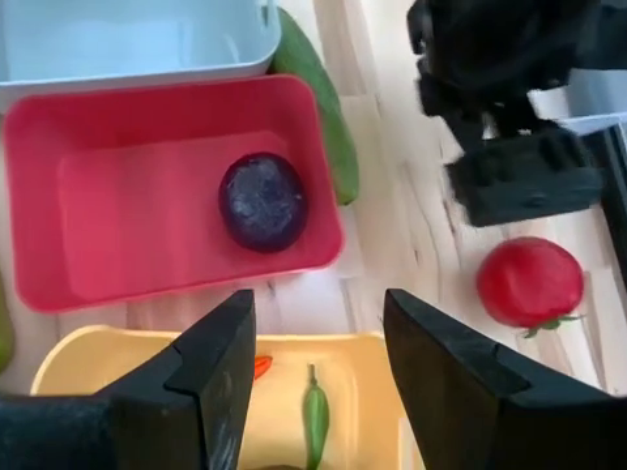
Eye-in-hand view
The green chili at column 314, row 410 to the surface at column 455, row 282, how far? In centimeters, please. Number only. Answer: 14.9
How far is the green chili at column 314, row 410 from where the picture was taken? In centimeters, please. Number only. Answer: 28.5
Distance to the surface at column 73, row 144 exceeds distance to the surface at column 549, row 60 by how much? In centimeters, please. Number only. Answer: 7.4
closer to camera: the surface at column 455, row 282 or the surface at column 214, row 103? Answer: surface at column 214, row 103
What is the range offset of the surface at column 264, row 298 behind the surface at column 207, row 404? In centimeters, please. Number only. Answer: 24.6
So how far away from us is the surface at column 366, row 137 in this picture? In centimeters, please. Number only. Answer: 35.1
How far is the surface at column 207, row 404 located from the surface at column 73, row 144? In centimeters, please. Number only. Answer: 28.4
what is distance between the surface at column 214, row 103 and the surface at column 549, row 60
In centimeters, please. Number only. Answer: 19.2
